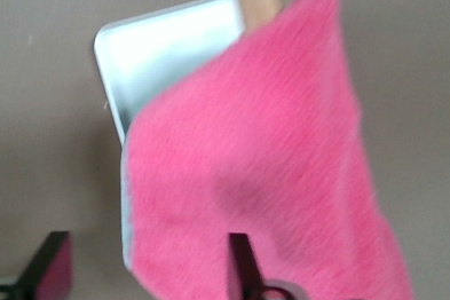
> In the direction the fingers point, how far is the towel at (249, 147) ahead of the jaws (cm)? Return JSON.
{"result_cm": 2.8}
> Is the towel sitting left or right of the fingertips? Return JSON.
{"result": "right"}
